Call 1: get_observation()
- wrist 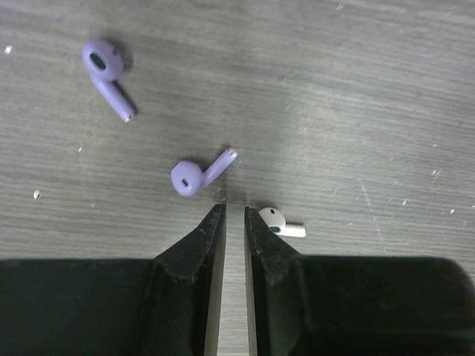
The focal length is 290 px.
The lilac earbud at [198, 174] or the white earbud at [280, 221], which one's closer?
lilac earbud
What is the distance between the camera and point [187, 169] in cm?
13.5
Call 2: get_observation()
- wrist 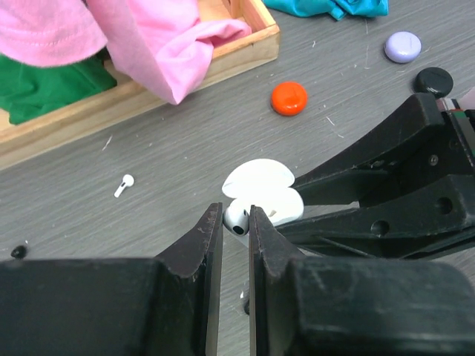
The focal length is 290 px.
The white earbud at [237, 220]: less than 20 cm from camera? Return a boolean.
true
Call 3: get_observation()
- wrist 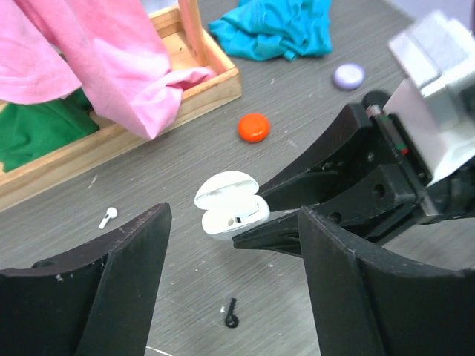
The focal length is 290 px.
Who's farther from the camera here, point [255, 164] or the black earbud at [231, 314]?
point [255, 164]
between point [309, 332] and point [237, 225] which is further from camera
point [309, 332]
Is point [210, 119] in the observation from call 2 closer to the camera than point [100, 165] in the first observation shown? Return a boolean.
false
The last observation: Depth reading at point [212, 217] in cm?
20.9
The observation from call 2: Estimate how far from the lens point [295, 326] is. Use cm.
4.0
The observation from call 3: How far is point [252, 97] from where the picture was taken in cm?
50.1
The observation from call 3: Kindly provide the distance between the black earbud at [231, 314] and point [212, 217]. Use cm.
18.1
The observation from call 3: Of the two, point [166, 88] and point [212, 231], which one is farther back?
point [166, 88]
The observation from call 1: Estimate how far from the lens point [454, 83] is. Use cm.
13.8
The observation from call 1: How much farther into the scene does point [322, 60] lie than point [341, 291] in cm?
9.4
